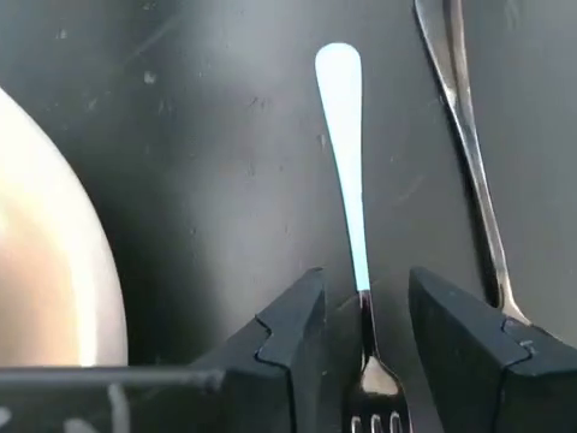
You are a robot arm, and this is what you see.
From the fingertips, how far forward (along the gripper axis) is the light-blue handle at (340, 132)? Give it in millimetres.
48 mm
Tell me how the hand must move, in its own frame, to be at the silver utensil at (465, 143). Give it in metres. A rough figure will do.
right: 0.04 m, up: 0.03 m, forward: 0.04 m
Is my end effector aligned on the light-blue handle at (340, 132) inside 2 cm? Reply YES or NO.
NO
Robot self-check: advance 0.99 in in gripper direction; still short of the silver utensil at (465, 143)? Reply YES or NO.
YES
